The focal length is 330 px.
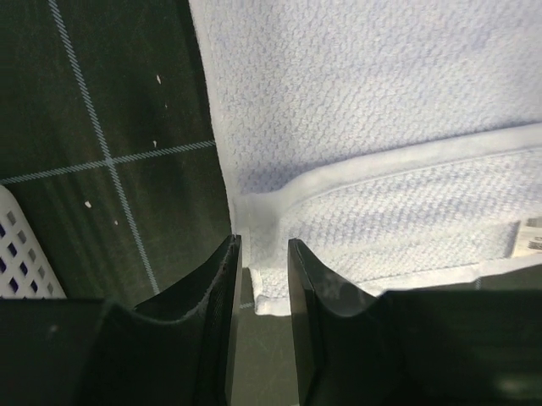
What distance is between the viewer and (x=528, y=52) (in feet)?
0.56

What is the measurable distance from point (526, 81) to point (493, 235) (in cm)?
9.5

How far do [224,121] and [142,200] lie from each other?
0.205ft

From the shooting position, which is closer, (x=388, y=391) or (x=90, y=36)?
(x=388, y=391)

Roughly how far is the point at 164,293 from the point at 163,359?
35 millimetres

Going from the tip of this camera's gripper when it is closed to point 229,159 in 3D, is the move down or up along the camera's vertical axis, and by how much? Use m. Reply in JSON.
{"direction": "up", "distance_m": 0.042}

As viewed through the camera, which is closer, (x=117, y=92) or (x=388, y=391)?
(x=388, y=391)

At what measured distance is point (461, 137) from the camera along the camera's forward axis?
18.2 centimetres

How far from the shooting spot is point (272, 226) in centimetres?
18.9

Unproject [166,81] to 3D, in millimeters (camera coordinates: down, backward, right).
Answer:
(-59, -158, -50)

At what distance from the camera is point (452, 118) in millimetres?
180

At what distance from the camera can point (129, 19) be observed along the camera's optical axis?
147mm

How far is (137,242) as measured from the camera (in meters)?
0.19

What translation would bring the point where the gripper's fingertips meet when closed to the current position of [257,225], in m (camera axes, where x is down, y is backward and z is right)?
(-0.007, -0.039, -0.005)

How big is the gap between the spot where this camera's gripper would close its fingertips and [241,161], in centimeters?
5.2

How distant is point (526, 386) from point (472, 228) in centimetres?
20.2

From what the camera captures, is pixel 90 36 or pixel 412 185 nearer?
pixel 90 36

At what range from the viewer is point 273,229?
19.1 centimetres

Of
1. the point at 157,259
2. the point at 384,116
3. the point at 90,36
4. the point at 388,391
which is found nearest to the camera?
the point at 388,391

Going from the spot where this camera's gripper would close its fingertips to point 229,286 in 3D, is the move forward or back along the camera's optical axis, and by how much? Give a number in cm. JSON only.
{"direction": "back", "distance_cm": 4.4}

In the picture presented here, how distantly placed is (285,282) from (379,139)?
103 millimetres

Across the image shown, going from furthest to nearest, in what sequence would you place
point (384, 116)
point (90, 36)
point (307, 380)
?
point (384, 116) > point (90, 36) > point (307, 380)

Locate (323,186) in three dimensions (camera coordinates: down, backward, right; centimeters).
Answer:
(-1.0, -18.1, 2.8)

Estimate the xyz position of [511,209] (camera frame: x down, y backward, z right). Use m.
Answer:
(0.003, -0.193, 0.141)

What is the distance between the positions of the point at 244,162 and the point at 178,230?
5.5cm

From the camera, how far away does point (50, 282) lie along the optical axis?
0.17 meters

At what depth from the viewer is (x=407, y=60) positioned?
16.3 cm
